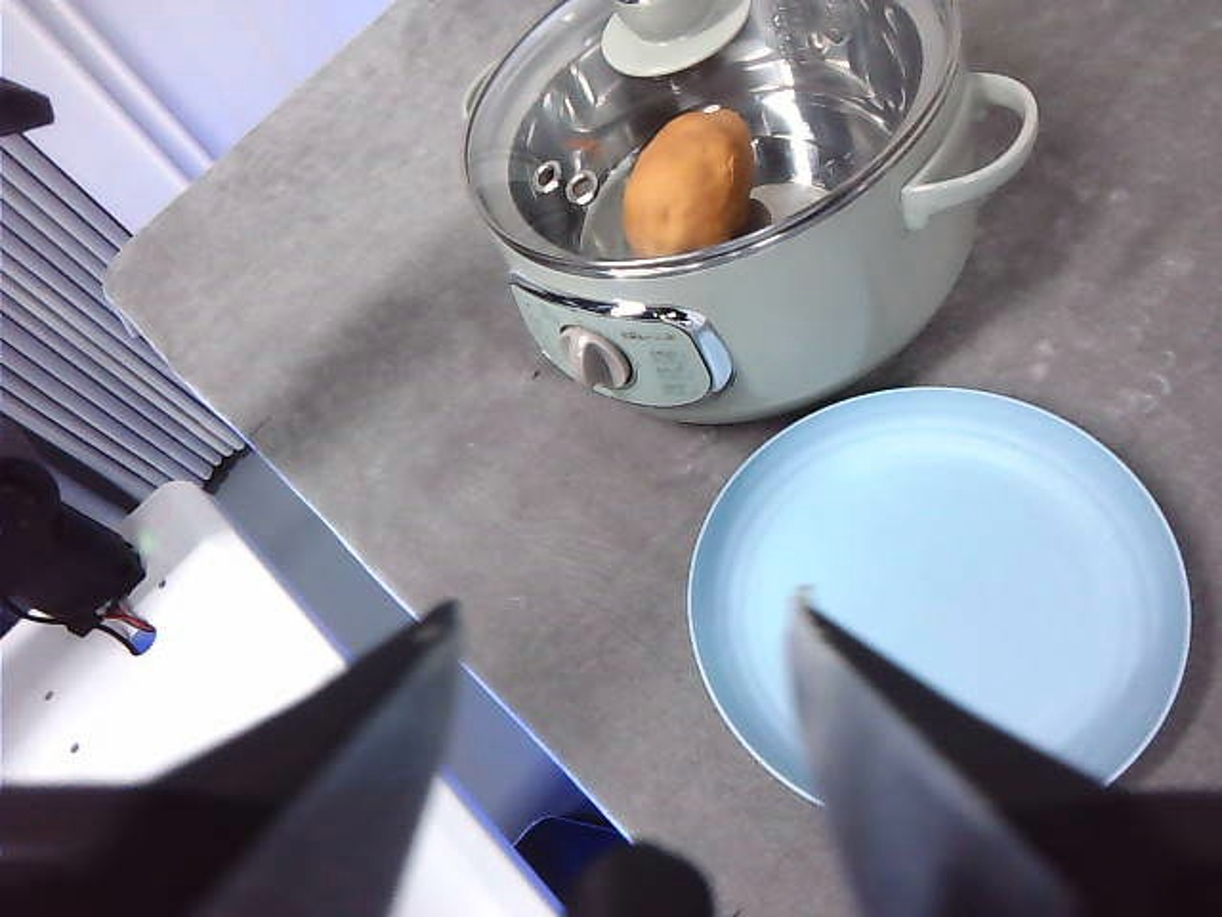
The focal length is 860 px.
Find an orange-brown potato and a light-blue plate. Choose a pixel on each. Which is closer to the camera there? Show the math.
Orange-brown potato: at (688, 180), depth: about 42.9 cm
Light-blue plate: at (946, 575), depth: about 38.5 cm
Compare the depths: 38.5 < 42.9
Closer: light-blue plate
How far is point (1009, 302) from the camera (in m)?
0.451
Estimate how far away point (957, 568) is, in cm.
38.5
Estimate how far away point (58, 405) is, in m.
1.422
